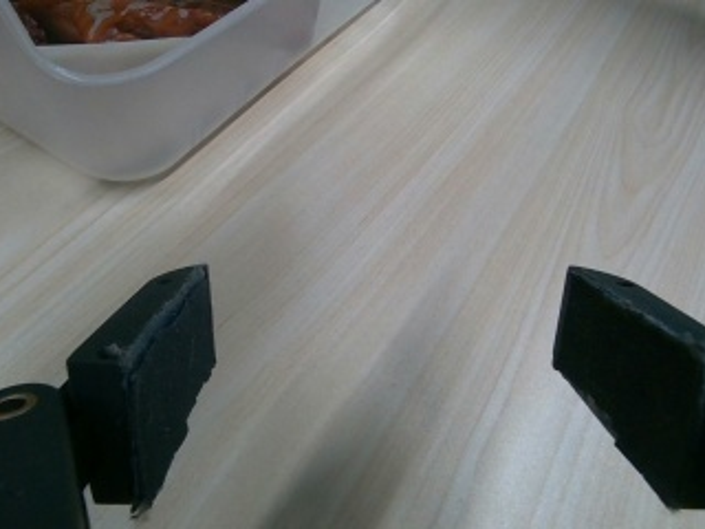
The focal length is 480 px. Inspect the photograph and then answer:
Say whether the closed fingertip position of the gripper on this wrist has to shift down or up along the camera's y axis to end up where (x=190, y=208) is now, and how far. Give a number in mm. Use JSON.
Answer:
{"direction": "up", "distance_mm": 27}

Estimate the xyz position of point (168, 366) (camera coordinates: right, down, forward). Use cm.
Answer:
(-2.9, 1.6, 7.6)

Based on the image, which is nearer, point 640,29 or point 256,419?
point 256,419

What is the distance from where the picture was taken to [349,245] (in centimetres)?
17.0

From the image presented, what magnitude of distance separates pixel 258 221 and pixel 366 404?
73 mm

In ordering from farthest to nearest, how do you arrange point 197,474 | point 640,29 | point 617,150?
point 640,29 > point 617,150 > point 197,474

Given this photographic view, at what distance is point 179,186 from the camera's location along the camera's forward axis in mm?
170

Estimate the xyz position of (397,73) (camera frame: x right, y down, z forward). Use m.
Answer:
(0.021, -0.091, 0.228)

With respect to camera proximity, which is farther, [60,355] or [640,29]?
[640,29]

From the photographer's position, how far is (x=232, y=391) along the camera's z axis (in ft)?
0.444

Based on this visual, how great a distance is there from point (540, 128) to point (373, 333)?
13.8 cm

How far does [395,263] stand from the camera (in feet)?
0.554

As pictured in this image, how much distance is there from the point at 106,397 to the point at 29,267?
0.340ft

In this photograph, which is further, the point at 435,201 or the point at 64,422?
the point at 435,201

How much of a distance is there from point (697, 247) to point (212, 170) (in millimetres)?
198

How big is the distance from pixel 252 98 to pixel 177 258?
0.084 m

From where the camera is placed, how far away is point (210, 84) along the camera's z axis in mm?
153

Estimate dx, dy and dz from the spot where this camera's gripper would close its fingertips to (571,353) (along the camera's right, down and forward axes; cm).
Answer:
(3.0, 0.8, -3.2)

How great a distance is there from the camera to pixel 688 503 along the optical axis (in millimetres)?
62

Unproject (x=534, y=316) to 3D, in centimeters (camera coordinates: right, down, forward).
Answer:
(6.3, 1.8, 16.7)

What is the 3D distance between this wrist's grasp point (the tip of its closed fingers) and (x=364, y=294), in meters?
0.047

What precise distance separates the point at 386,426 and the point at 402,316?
0.036 meters

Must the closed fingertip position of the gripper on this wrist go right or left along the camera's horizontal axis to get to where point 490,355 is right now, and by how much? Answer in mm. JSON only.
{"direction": "right", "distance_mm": 37}

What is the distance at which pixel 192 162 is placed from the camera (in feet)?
0.581

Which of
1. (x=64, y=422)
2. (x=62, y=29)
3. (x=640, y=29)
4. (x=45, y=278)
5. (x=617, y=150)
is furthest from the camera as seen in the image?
(x=640, y=29)

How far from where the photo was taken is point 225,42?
0.477 ft

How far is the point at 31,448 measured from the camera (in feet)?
0.184
